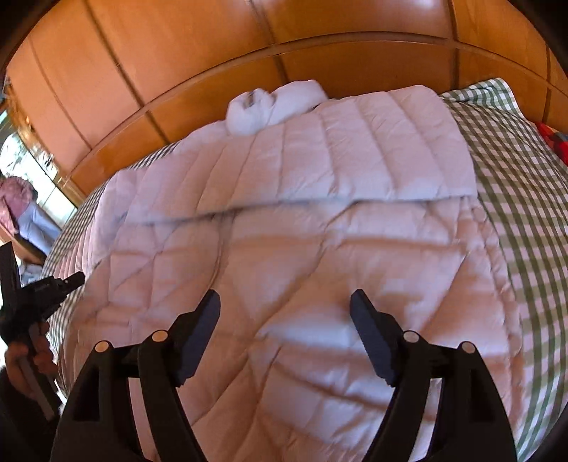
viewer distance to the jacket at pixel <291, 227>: 187 millimetres.
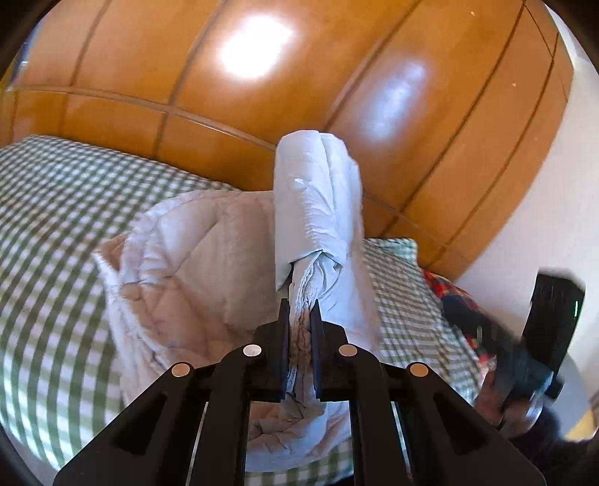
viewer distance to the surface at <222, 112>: 444 millimetres.
